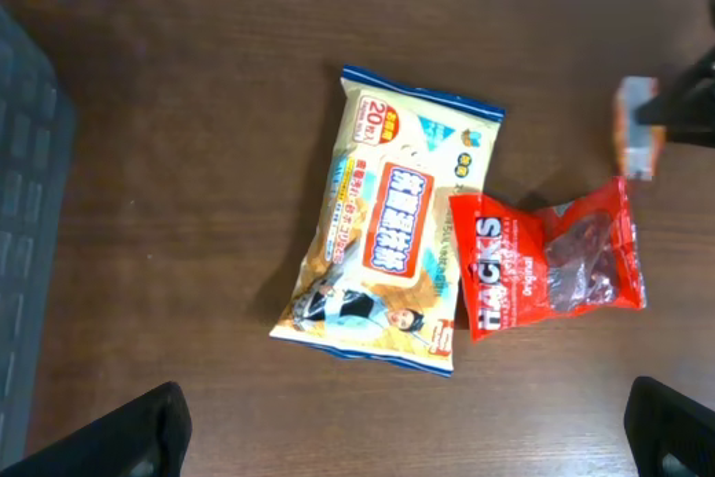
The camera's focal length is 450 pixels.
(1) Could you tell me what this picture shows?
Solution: A cream-coloured packet with blue edges and a red HACKS bag lie on a dark brown wooden surface, with a grey gridded object at the left and dark gripper parts at the edges.
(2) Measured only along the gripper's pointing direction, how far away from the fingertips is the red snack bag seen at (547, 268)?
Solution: Estimated 23.1 cm.
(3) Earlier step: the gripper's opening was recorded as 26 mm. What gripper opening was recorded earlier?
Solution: The recorded gripper opening was 26 mm.
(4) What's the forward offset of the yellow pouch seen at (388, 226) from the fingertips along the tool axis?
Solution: 23.8 cm in the pointing direction.
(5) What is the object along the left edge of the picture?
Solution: It is a grey object with a grid of rectangular shapes, only partly in view.
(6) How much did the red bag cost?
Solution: I can't tell its cost from the photo.
